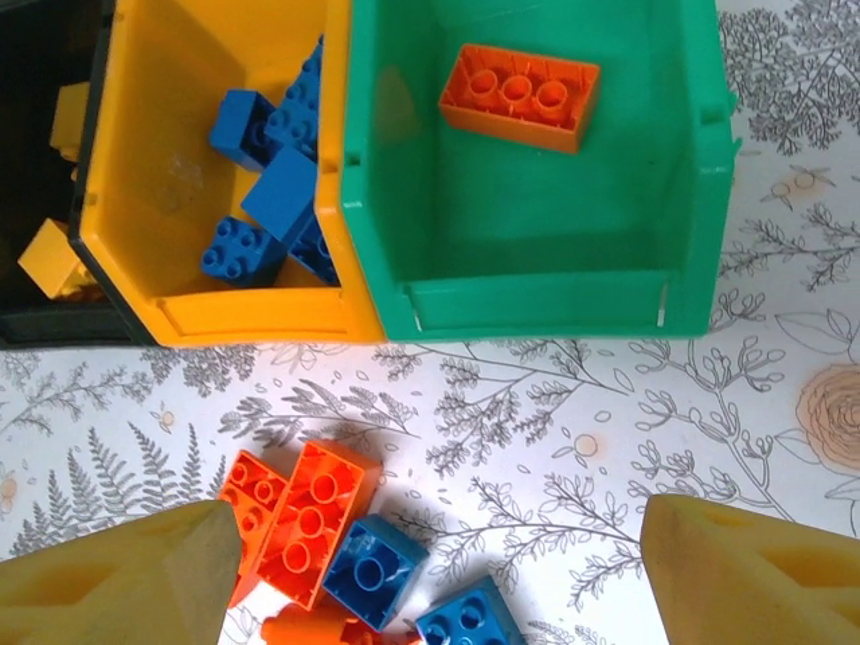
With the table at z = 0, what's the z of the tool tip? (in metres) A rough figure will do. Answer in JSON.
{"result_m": 0.14}
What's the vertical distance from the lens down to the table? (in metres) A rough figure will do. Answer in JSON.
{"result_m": 0.23}
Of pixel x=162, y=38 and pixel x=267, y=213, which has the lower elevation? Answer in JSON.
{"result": "pixel x=267, y=213"}
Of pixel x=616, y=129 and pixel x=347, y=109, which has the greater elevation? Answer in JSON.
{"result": "pixel x=347, y=109"}
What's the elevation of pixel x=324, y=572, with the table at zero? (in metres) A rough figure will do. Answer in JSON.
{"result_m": 0.02}
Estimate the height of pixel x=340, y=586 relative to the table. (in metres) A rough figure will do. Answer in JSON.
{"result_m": 0.02}
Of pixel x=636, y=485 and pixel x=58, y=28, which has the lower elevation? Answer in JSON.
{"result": "pixel x=636, y=485"}
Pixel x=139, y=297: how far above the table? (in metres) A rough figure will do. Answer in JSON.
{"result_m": 0.06}
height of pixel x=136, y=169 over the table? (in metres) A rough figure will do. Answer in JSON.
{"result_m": 0.07}
